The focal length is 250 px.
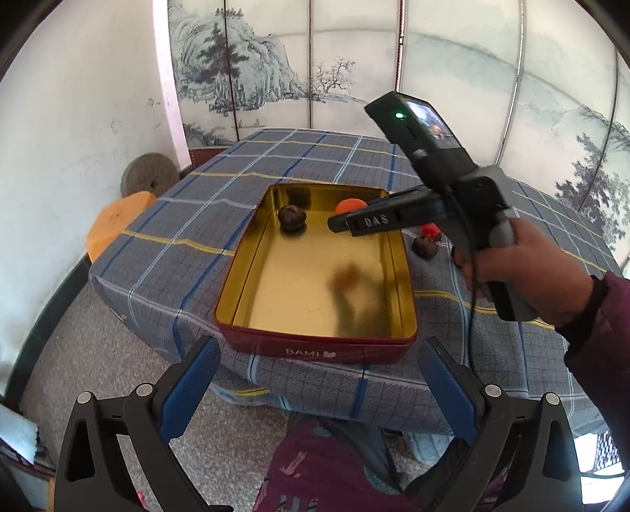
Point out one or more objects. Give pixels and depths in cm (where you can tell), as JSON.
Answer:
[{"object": "orange", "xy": [350, 203]}, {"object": "brown fruit", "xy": [424, 246], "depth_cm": 29.9}, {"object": "tray", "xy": [316, 348], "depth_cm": 19.0}]

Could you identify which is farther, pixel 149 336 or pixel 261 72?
pixel 261 72

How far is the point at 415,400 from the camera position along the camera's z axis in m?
0.181

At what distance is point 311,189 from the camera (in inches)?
13.81

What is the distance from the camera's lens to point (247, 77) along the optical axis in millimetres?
1085

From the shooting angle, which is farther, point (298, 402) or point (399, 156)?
point (399, 156)

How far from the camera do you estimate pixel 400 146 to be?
14.6cm

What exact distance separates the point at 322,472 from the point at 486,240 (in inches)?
11.38

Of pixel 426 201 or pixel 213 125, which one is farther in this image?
pixel 213 125

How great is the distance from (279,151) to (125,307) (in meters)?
0.489

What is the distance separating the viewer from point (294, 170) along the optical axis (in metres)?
0.491

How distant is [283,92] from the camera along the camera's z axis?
1.115 meters

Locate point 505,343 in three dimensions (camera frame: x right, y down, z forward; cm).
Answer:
(21.4, 9.6, 20.3)

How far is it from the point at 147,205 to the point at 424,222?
36.51 inches

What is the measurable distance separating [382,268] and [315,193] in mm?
148

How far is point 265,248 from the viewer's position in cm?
32.2

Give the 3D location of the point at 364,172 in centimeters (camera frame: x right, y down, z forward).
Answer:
(10.2, -17.3, 48.4)

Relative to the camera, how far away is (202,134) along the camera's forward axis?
56.62 inches
